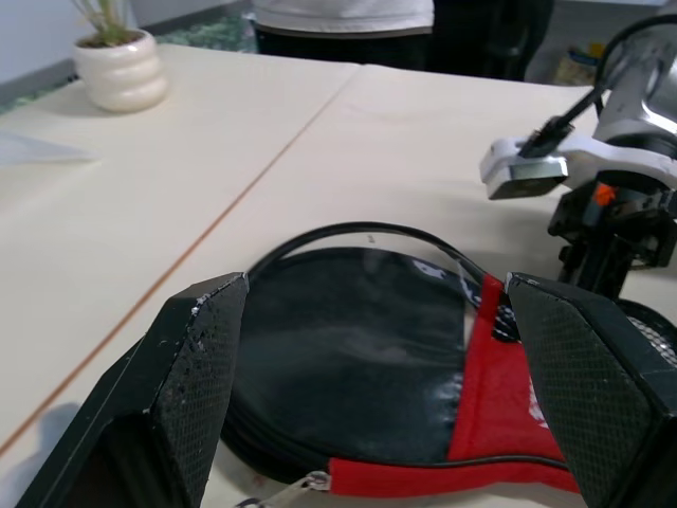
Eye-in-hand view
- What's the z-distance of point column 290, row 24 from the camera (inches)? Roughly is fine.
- It's 33in away.
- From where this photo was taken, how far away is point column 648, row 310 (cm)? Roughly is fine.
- I'd estimate 24cm.
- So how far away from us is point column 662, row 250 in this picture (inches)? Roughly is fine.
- 9in, roughly.
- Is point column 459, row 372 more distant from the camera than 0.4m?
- nope
